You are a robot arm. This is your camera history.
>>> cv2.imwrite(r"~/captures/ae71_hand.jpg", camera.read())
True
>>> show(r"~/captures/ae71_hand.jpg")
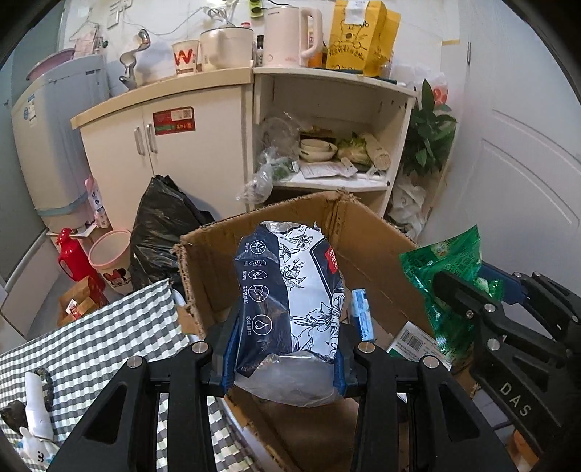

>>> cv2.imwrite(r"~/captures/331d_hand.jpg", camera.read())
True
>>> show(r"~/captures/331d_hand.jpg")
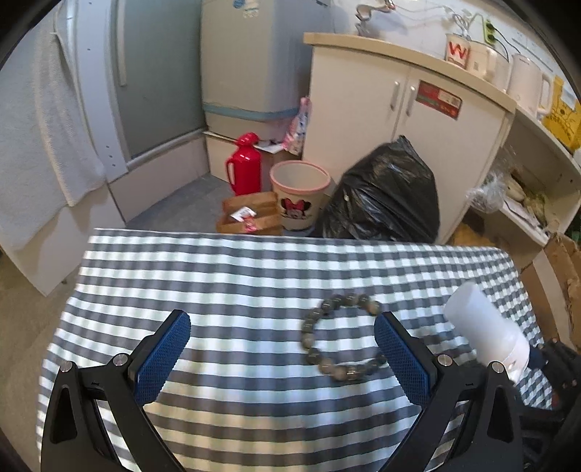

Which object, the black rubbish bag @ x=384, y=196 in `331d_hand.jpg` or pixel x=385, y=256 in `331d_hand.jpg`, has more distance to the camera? The black rubbish bag @ x=384, y=196 in `331d_hand.jpg`.
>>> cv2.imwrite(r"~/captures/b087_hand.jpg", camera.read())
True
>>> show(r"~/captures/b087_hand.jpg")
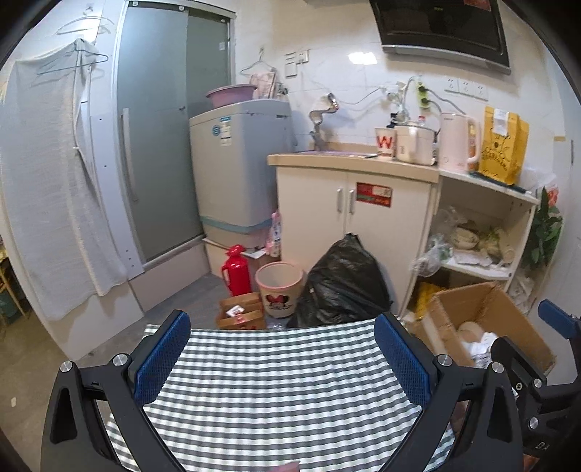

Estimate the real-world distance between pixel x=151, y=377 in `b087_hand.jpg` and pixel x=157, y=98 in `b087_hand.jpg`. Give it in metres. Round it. 1.40 m.
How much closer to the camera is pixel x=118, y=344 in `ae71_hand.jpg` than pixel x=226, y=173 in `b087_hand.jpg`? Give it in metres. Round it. 0.84 m.
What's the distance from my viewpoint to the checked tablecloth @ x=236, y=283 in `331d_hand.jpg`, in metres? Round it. 0.18 m.
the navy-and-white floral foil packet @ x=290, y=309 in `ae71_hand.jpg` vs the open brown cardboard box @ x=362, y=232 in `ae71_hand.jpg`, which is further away The open brown cardboard box.
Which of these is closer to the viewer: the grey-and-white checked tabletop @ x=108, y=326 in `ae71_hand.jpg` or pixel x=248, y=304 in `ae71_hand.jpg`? Pixel x=248, y=304 in `ae71_hand.jpg`.
